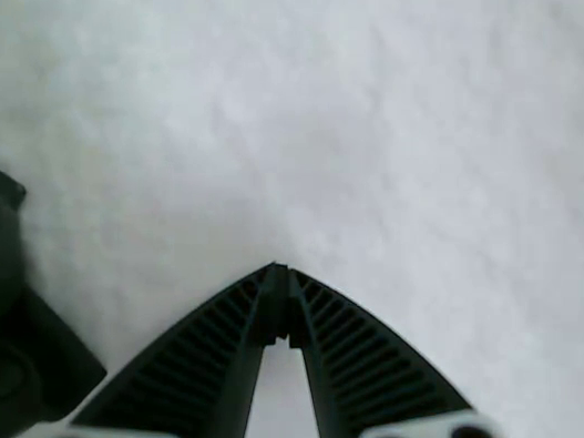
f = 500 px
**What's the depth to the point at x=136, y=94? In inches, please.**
I'd say 5.3 in.

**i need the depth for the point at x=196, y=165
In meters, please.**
The camera is 0.136 m from the point at x=196, y=165.

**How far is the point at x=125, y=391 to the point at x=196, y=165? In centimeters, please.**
approx 6.5 cm

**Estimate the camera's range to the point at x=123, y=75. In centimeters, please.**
Approximately 13.3 cm.

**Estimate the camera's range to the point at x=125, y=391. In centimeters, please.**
The camera is 8.9 cm from the point at x=125, y=391.

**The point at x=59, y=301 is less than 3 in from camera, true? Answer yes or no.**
No.

